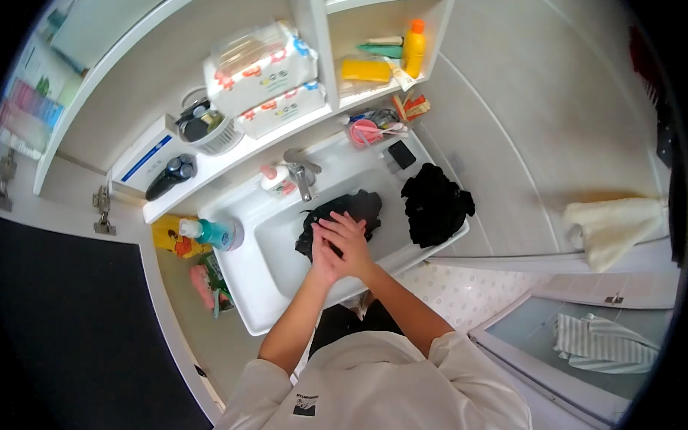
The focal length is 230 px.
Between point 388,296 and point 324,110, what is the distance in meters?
0.405

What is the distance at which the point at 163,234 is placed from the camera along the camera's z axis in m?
0.576

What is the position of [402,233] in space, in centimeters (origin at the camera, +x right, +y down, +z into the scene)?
(18.6, 6.0, 70.9)

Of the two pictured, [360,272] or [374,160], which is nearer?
[360,272]

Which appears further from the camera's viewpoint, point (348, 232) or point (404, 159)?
point (404, 159)

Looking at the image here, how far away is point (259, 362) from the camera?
360 millimetres

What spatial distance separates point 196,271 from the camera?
0.882 metres

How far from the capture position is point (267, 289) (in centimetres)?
70.7

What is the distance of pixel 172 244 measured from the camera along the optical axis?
2.029ft

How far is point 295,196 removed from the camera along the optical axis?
0.746 metres

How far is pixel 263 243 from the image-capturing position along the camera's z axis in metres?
0.753

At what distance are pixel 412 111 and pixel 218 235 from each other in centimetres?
67.9

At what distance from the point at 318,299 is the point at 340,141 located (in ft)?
1.617

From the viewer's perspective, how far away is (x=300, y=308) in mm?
442

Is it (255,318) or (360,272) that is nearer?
(360,272)

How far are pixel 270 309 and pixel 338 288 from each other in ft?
0.773

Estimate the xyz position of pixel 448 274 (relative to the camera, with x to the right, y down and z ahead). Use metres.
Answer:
(0.714, 0.408, 1.415)

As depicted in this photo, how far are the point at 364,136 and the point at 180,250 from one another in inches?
29.70

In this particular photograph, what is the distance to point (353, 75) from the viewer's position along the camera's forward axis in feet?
1.247

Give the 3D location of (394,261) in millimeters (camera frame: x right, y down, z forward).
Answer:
(160, 148, 709)

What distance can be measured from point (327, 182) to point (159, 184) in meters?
0.531
